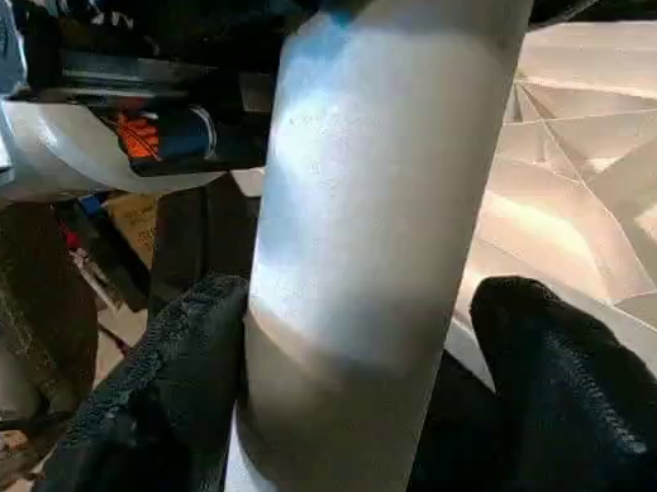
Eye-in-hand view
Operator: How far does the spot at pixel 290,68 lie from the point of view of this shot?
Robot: 3.3 inches.
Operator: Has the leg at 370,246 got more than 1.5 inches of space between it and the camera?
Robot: Yep.
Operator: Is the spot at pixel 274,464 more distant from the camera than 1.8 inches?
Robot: Yep.
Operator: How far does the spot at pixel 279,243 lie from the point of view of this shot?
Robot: 3.5 inches.
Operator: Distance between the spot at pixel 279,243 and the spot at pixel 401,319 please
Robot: 1.0 inches.
